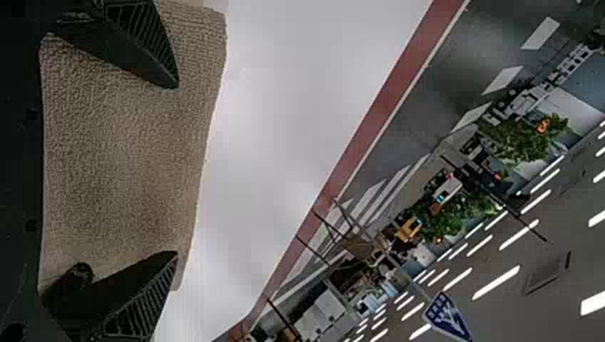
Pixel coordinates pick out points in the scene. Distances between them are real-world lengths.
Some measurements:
The estimated distance from the point at (257, 93) to the point at (441, 120) is 5.11 m.
Looking through the camera, the point at (257, 93) is about 0.28 m away.
In this image, the depth of the point at (338, 86) is roughly 0.36 m.
In this image, the depth of the point at (441, 120) is roughly 4.83 m.
